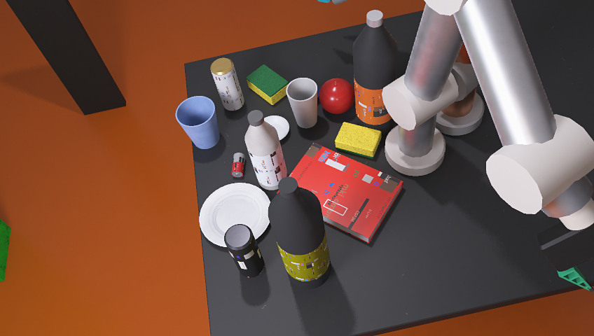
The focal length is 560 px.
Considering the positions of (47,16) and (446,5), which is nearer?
(446,5)

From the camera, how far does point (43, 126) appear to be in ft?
8.830

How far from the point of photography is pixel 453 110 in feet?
3.947

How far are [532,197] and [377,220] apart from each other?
41.4cm

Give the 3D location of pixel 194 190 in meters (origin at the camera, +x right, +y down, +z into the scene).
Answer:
(-0.438, 0.097, 2.373)

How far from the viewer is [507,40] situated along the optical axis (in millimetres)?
729

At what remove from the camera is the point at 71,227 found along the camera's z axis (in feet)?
7.690

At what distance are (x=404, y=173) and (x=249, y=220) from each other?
345 mm

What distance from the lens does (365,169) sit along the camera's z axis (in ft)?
3.887

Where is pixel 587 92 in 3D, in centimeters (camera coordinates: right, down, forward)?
(65.6, -17.2, 125.6)

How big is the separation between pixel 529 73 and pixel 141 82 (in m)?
2.332

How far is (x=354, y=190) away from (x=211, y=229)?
0.310 m

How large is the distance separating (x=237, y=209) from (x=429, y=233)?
1.314ft

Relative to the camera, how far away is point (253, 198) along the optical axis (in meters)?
1.196

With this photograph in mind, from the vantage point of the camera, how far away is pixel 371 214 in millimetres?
1122

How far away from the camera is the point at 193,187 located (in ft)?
7.814

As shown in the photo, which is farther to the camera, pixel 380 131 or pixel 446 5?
pixel 380 131

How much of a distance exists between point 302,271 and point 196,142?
1.434ft

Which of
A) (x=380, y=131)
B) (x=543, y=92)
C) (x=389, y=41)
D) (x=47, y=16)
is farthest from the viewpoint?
(x=47, y=16)

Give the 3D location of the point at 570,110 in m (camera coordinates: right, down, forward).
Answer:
(0.607, -0.128, 1.234)

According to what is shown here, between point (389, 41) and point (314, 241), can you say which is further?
point (389, 41)

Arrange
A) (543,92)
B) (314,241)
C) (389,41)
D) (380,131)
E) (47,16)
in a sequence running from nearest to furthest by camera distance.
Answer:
(543,92) → (314,241) → (389,41) → (380,131) → (47,16)

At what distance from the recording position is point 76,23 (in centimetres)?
226.4
